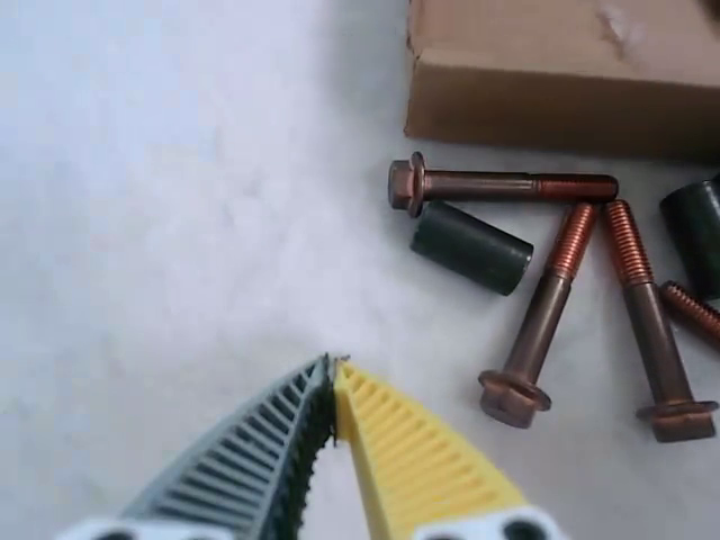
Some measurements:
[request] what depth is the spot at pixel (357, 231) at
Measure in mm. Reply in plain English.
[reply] I'd say 173 millimeters.
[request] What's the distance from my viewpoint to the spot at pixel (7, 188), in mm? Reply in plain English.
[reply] 178 millimeters.
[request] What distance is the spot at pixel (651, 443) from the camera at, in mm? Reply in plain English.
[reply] Close to 151 millimeters.
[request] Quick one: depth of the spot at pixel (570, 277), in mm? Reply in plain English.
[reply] It's 157 millimeters away.
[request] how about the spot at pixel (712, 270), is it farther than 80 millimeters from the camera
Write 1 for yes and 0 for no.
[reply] 1
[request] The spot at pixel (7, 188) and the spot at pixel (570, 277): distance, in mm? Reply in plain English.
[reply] Roughly 192 millimeters in a straight line.
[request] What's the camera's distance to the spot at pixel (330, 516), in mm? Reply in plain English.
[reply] 144 millimeters or so.
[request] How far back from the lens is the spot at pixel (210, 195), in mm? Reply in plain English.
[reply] Maybe 177 millimeters.
